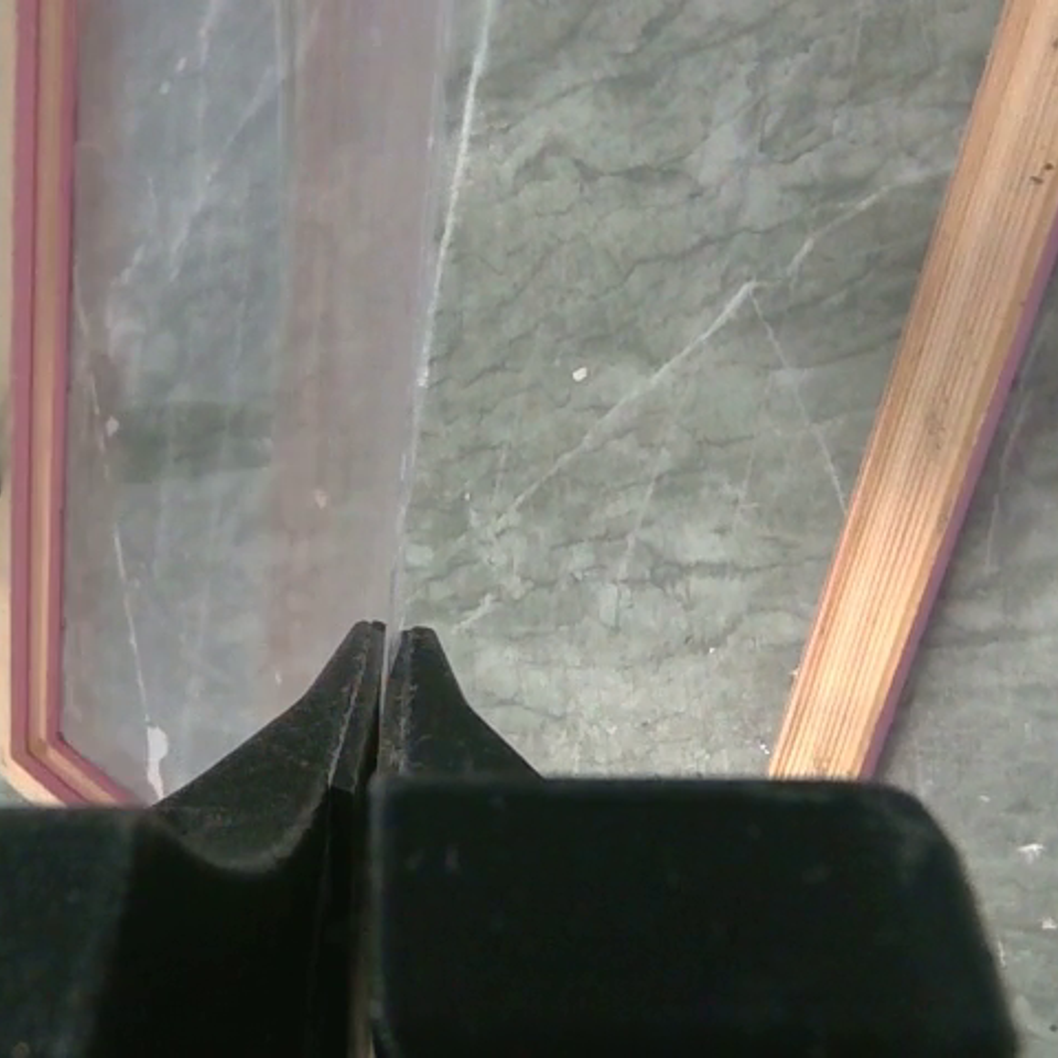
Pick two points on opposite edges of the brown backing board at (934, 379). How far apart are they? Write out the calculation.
Real span: about 2.0 cm
Edges: (896, 366), (1000, 403)
Span in the image = sqrt((1000 - 896)^2 + (403 - 366)^2) = 110 px
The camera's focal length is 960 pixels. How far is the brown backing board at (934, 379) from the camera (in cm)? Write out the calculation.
Depth = focal length * real span / span in the image = 960 * 2.0 / 110 = 17.5 cm
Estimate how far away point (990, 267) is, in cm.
16.1
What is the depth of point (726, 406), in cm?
21.3
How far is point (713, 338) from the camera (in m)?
0.213
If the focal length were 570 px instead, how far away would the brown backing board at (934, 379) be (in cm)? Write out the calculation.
Depth = focal length * real span / span in the image = 570 * 2.0 / 110 = 10.4 cm
